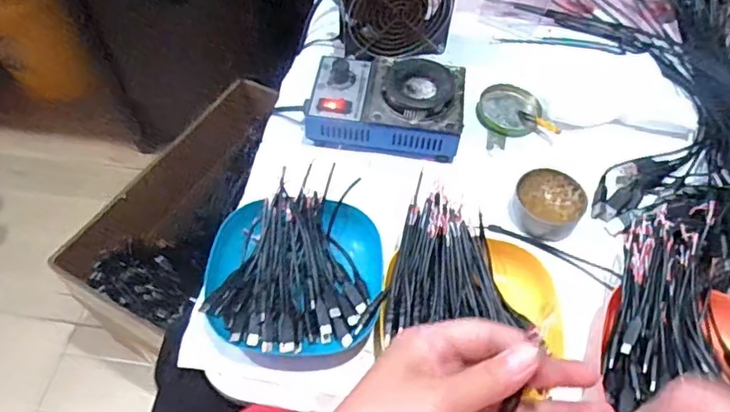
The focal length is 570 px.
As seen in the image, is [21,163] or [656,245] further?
[21,163]

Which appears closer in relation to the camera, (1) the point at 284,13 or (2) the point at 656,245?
(2) the point at 656,245

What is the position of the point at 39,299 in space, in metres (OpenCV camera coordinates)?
(-0.642, 0.185, 1.115)

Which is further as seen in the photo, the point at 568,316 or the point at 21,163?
the point at 21,163

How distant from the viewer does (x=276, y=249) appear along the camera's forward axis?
1.558 ft

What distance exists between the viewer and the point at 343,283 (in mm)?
466

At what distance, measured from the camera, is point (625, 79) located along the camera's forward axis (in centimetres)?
63.3

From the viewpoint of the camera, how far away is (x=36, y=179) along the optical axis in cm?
120.1

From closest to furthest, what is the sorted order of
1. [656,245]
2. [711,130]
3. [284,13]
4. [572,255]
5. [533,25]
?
[656,245]
[572,255]
[711,130]
[533,25]
[284,13]

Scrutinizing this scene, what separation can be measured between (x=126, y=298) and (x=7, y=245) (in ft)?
1.417

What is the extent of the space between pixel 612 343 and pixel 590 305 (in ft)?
0.180

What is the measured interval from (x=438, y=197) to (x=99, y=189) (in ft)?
3.104

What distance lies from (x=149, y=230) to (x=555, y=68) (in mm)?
642

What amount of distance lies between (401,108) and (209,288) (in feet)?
0.809

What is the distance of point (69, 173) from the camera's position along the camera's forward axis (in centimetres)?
120.5

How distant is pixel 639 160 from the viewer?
0.556 metres

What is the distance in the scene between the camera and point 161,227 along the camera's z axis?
913 millimetres

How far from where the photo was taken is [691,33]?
2.207ft

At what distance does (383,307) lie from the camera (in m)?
0.435

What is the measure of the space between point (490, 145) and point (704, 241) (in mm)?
208

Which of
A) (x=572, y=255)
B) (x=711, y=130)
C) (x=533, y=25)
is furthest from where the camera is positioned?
(x=533, y=25)

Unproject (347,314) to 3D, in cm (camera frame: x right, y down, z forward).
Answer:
(-1.4, 8.6, 44.7)

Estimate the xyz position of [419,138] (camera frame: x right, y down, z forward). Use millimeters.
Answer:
(52, -65, 544)
